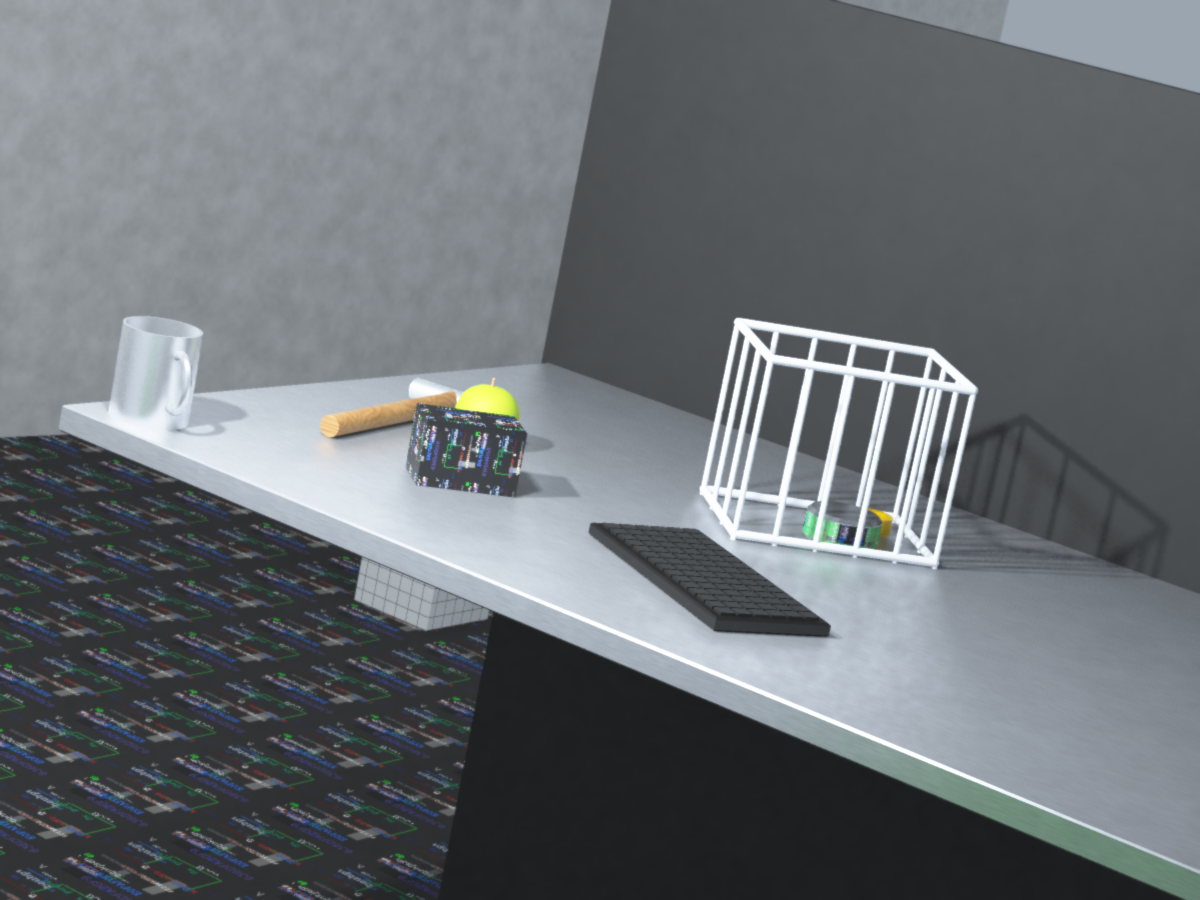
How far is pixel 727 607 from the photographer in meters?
3.072

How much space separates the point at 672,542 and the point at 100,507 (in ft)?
9.581

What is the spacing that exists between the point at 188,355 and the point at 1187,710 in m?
1.121

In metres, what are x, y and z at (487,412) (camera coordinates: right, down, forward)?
(-0.123, -0.041, 3.423)

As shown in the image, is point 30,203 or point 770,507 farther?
point 30,203

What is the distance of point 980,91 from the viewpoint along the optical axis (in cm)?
367.6

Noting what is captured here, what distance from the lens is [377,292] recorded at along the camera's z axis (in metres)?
6.978

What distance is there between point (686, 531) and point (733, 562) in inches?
4.09

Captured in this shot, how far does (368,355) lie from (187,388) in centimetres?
368.5

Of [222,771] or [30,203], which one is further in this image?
[30,203]

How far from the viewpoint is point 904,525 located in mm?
3416

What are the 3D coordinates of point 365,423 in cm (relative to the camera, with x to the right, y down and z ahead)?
(-26.4, -3.0, 352.2)

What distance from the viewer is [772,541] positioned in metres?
3.395

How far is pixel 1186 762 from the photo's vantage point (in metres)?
2.918

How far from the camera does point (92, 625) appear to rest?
5.303 m

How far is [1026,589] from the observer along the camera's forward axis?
3.426 meters

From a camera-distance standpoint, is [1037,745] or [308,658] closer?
[1037,745]
